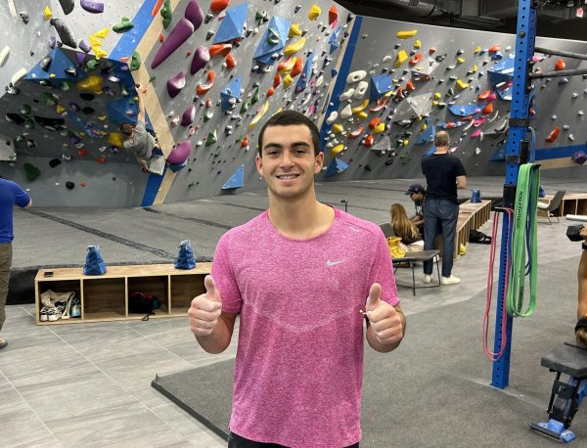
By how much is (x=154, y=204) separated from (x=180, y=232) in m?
2.73

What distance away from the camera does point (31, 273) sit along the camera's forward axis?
527 centimetres

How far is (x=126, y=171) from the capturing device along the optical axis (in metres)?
9.27

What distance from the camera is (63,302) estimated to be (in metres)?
5.02

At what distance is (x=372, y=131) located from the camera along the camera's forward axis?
1445 cm

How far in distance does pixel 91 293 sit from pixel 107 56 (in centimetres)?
311

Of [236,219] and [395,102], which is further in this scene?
[395,102]

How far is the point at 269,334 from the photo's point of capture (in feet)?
4.84

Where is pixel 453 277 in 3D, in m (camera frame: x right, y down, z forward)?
(1.70, 0.57, 6.43)

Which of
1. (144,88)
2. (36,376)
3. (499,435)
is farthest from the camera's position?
(144,88)

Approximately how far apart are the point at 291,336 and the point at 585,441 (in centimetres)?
226

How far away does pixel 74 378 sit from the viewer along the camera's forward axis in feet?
12.4

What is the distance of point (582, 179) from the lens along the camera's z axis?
1789 centimetres

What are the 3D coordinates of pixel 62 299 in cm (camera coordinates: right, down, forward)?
(-192, 63, 501)

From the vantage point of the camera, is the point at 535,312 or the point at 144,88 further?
the point at 144,88

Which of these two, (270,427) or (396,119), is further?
(396,119)

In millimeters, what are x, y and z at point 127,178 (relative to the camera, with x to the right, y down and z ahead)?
(-2553, -700, 9312)

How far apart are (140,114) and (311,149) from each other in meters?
6.98

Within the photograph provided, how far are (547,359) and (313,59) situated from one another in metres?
8.96

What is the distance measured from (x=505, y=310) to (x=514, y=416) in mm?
590

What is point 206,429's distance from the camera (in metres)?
3.13

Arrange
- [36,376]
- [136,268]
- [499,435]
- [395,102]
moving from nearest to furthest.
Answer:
[499,435] → [36,376] → [136,268] → [395,102]

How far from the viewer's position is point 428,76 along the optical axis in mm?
14078
